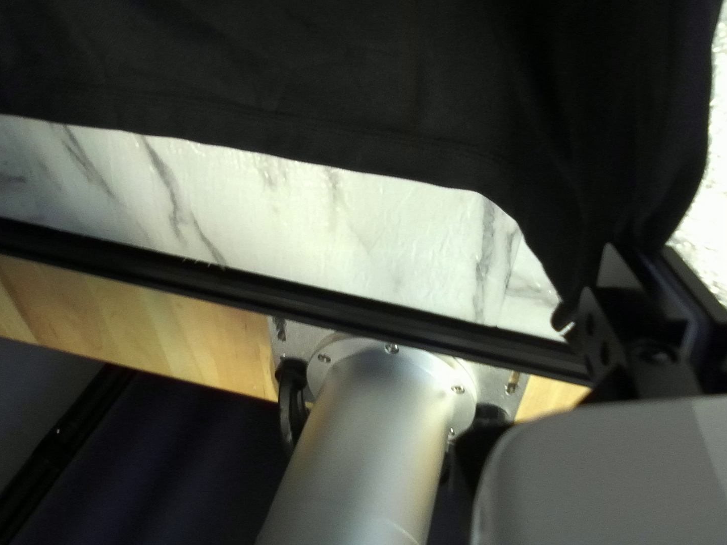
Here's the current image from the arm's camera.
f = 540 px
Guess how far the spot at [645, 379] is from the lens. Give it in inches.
3.8
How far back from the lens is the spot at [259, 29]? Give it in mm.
252
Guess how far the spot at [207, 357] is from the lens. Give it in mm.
465
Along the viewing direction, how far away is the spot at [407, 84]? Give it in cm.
24.6
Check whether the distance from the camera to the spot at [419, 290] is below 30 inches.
yes
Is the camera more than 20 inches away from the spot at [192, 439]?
yes
